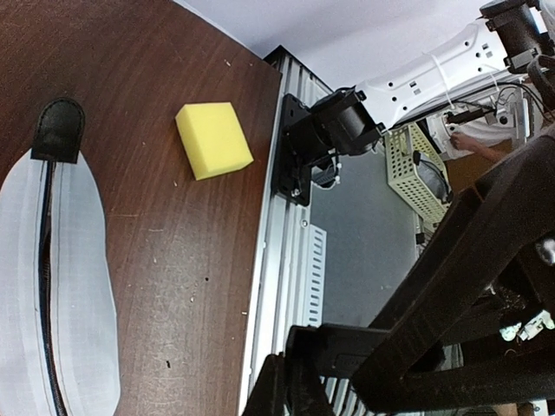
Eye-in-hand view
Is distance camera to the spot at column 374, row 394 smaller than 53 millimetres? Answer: No
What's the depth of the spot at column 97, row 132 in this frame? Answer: 25.1 centimetres
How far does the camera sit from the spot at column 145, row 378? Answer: 22.7 centimetres
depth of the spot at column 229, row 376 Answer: 28.8 centimetres
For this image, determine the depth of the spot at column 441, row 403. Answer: 6.1 centimetres
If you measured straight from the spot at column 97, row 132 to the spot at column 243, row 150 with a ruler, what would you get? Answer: 17.1 centimetres
